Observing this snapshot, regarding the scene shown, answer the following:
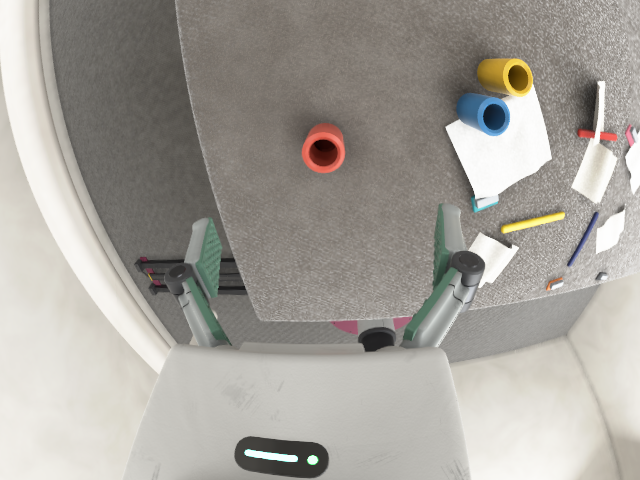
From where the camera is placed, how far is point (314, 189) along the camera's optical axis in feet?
1.142

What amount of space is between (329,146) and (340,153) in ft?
0.212

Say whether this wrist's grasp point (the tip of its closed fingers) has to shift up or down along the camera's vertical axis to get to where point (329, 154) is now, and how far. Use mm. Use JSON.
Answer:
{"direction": "up", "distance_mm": 93}

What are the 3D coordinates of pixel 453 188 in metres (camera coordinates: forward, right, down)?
(0.332, 0.187, -0.072)

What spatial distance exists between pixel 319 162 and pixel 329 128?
4.0 cm

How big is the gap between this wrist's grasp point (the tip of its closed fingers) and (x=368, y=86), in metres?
0.209

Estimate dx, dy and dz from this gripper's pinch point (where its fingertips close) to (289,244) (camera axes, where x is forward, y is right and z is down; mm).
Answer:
(244, -49, 16)

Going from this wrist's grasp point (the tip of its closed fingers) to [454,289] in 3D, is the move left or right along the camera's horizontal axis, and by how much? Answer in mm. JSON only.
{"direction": "right", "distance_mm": 51}

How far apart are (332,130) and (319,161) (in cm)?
3.7

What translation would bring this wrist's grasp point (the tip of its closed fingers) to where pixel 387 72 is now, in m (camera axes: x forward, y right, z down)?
(0.097, 0.076, -0.185)

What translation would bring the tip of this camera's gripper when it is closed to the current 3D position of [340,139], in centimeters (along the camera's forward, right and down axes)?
(9.8, 1.9, -9.5)

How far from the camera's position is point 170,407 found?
0.154ft

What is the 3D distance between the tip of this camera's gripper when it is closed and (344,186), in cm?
19.8

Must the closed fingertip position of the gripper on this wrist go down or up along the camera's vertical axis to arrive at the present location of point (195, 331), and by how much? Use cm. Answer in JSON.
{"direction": "down", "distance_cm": 4.5}

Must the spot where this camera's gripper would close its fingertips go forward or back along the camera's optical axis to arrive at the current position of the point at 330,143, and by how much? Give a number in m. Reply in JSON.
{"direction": "forward", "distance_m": 0.153}

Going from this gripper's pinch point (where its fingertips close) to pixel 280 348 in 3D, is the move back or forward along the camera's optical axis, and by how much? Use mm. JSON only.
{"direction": "back", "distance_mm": 91}

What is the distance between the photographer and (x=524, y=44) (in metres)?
0.199

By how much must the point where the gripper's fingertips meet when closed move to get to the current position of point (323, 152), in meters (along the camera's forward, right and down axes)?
(0.155, 0.003, -0.100)

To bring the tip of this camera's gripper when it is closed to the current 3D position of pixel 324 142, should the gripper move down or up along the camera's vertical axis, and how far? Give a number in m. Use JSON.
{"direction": "up", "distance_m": 0.112}

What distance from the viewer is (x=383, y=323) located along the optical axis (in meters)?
1.015
